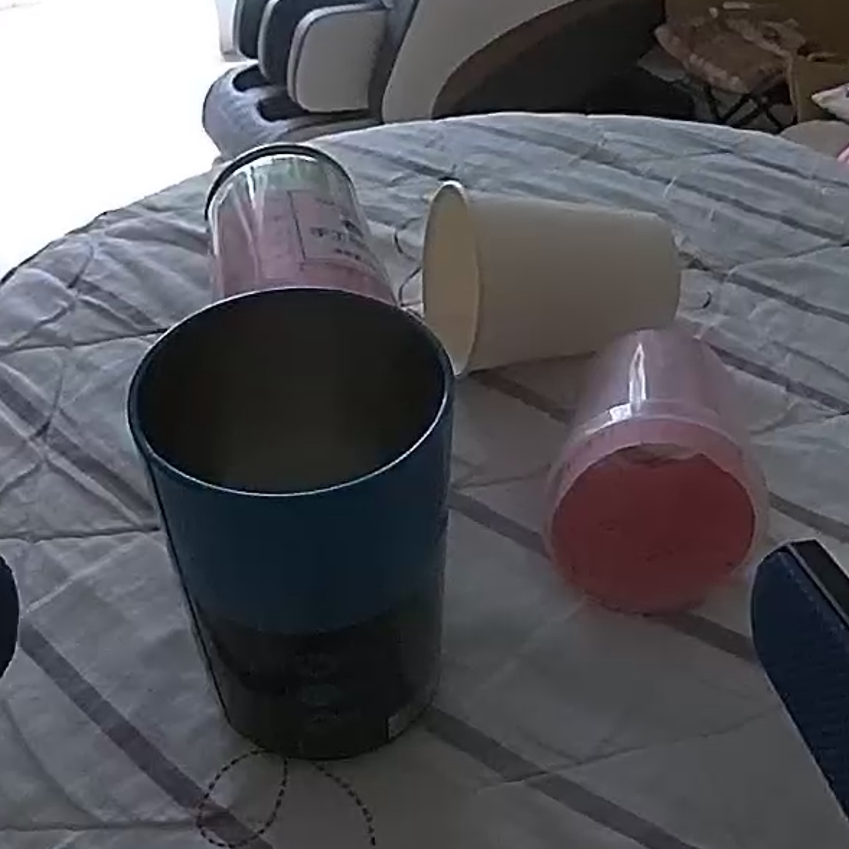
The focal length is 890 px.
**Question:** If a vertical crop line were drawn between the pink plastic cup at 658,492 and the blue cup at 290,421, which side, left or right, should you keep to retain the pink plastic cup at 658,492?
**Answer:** right

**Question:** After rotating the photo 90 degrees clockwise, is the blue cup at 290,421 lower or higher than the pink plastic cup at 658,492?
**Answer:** higher

